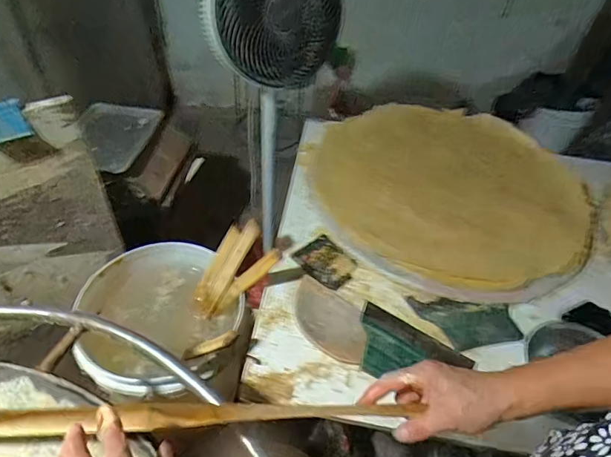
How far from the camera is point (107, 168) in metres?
1.12

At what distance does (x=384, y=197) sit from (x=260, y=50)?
1.361 feet

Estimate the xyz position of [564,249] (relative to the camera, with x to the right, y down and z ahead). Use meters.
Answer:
(0.532, 0.044, 0.881)

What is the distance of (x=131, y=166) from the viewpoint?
1143mm

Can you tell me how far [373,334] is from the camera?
27.60 inches

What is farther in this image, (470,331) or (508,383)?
(470,331)

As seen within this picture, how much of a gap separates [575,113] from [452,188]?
4.301 ft

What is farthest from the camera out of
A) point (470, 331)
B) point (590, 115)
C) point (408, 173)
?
point (590, 115)

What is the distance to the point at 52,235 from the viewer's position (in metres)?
0.78

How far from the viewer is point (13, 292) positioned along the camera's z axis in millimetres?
788

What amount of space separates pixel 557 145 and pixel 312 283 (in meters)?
1.85

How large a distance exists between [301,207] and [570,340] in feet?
1.78

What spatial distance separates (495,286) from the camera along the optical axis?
0.80 metres

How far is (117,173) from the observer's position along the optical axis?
1134 mm

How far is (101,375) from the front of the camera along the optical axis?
2.090ft

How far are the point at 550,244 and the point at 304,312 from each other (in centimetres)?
54.9

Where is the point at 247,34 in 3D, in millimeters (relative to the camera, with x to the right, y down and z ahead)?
(-120, -399, 861)

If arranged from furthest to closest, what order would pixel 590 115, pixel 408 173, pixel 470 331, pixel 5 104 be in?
pixel 590 115, pixel 408 173, pixel 470 331, pixel 5 104

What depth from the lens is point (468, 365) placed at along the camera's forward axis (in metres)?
0.70

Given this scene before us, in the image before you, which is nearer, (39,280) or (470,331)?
(470,331)

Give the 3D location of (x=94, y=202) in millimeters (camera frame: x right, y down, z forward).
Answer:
(-402, -50, 788)

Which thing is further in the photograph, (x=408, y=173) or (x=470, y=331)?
(x=408, y=173)

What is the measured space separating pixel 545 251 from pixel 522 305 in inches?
6.26
